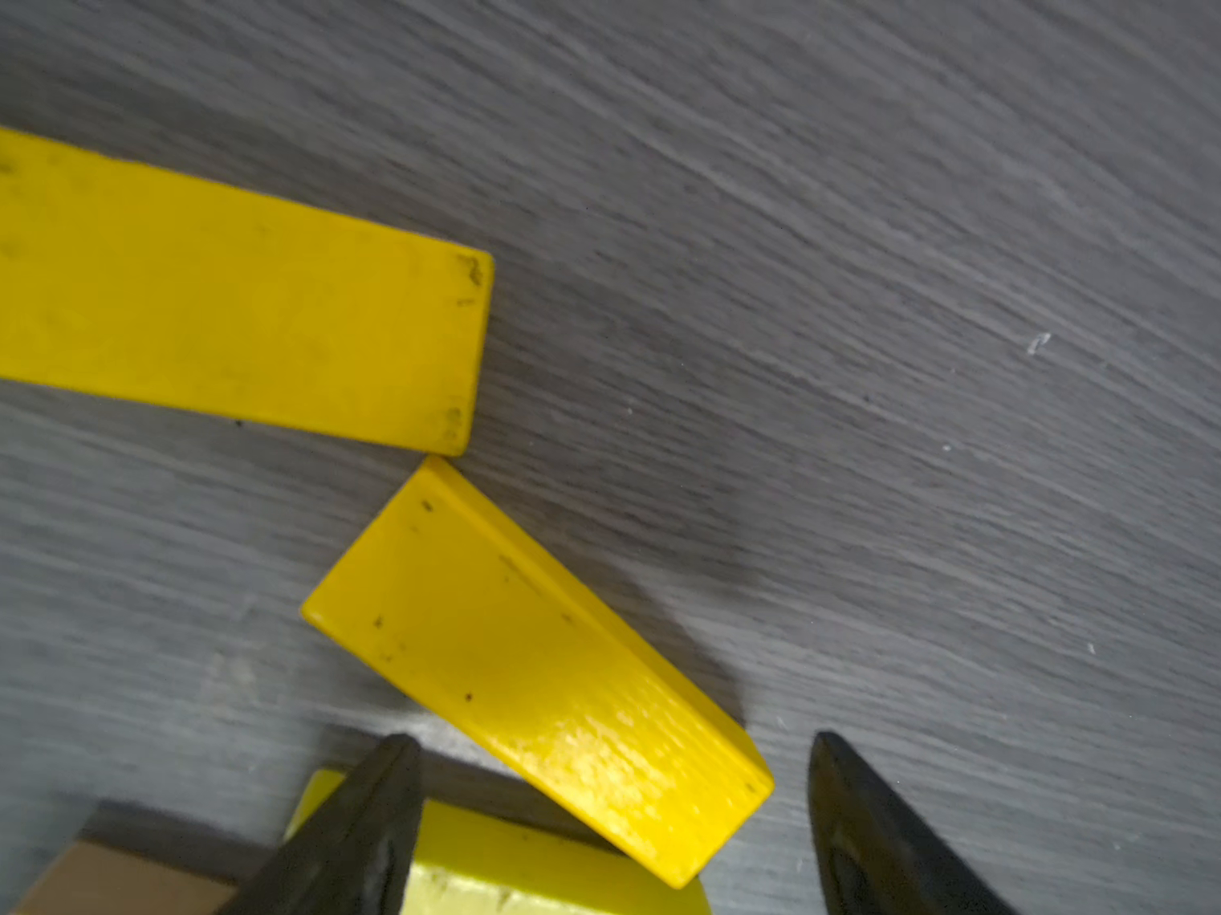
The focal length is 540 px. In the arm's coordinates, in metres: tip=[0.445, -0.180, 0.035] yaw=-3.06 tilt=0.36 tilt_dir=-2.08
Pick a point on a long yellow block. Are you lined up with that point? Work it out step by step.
Long yellow block: at (514, 894)
Going straight down, the gripper lands at: (596, 757)
Error right in the picture ≈ -0.016 m
Error up in the picture ≈ -0.026 m
Picture right, in the arm's axes = (cos(yaw), sin(yaw)) = (cos(-3.06), sin(-3.06)) = (-0.997, -0.082)
Picture up, in the arm's axes = (-sin(yaw), cos(yaw)) = (0.082, -0.997)
Move = error right · picture right + error up · picture up = -0.016 · (-0.997, -0.082) + (-0.026) · (0.082, -0.997) = (0.014, 0.027) m
New position = tip + move = (0.445, -0.180) + (0.014, 0.027) = (0.459, -0.153) m
Distance to move = √(0.014² + 0.027²) = 0.030 m
Lined up (within 0.02 m)? 0.030 ≥ 0.02, so no
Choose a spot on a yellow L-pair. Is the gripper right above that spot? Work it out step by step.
Yellow L-pair: at (10, 255)
Going straight down, the gripper lands at: (596, 757)
Error right in the picture ≈ -0.077 m
Error up in the picture ≈ 0.079 m
Picture right, in the arm's axes = (cos(yaw), sin(yaw)) = (cos(-3.06), sin(-3.06)) = (-0.997, -0.082)
Picture up, in the arm's axes = (-sin(yaw), cos(yaw)) = (0.082, -0.997)
Move = error right · picture right + error up · picture up = -0.077 · (-0.997, -0.082) + 0.079 · (0.082, -0.997) = (0.083, -0.072) m
New position = tip + move = (0.445, -0.180) + (0.083, -0.072) = (0.528, -0.252) m
Distance to move = √(0.083² + (-0.072)²) = 0.110 m
Lined up (within 0.02 m)? 0.110 ≥ 0.02, so no
